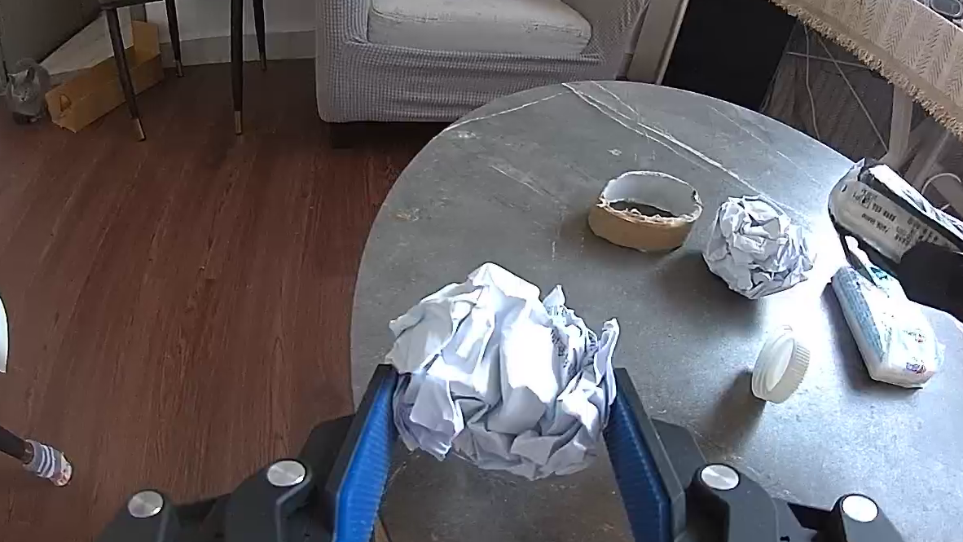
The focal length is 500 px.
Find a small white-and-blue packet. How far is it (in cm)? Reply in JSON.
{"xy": [882, 328], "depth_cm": 19.5}
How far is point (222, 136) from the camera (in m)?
1.112
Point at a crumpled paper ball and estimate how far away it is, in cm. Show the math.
Pixel: (504, 367)
Edges: (391, 343), (615, 395)
Apparent size = sqrt((615 - 391)^2 + (395 - 343)^2) = 230 px
True size: about 5.4 cm
Depth = focal length * true size / apparent size = 500 * 5.4 / 230 = 11.7 cm
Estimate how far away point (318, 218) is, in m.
0.956
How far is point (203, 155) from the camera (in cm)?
104.6
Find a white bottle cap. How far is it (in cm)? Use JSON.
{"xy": [782, 359], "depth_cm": 16.6}
